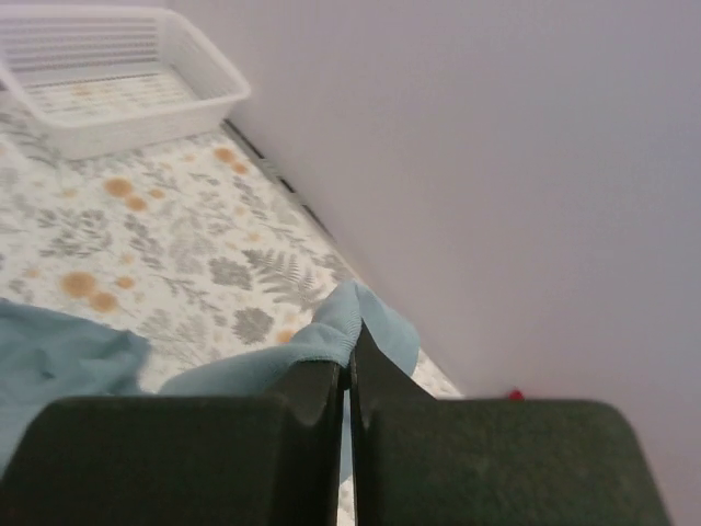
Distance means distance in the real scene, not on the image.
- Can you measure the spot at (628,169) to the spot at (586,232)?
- The distance is about 83 millimeters.
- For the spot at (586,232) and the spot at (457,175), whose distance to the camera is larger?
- Probably the spot at (457,175).
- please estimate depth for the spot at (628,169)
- Its depth is about 453 millimeters.
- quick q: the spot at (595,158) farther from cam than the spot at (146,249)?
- no
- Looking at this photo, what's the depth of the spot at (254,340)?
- Roughly 609 millimeters.
